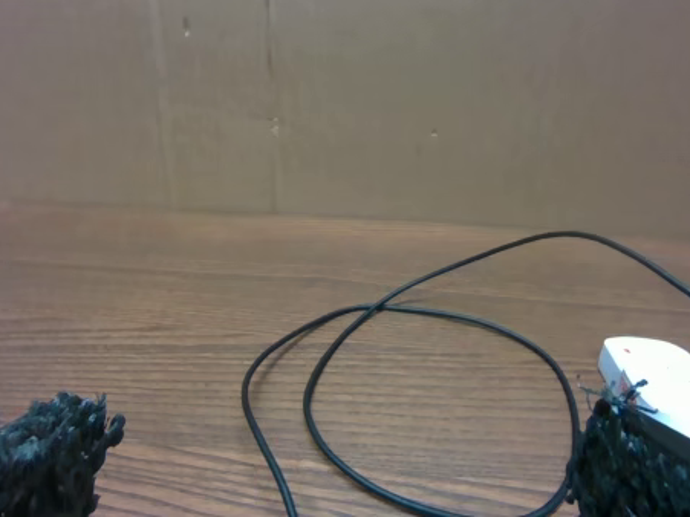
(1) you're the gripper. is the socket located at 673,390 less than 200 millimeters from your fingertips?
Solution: no
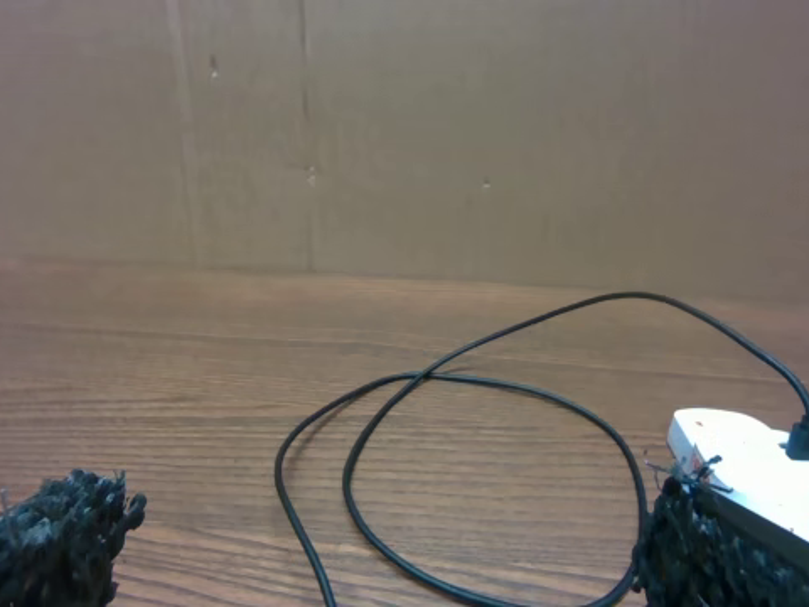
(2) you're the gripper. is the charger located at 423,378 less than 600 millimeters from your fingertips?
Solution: yes
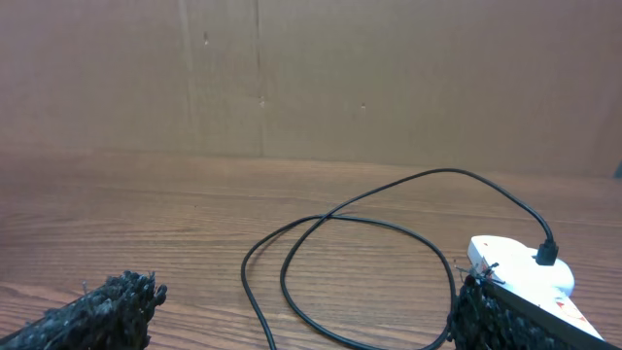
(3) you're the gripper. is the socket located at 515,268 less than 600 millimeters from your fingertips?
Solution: yes
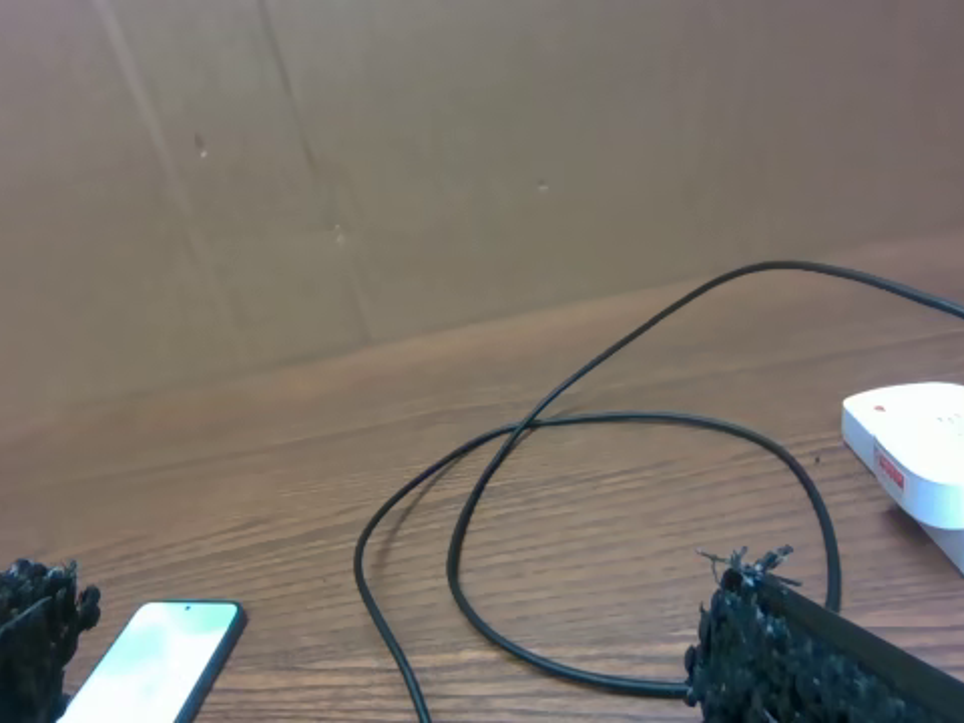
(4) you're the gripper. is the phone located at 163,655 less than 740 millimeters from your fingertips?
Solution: yes
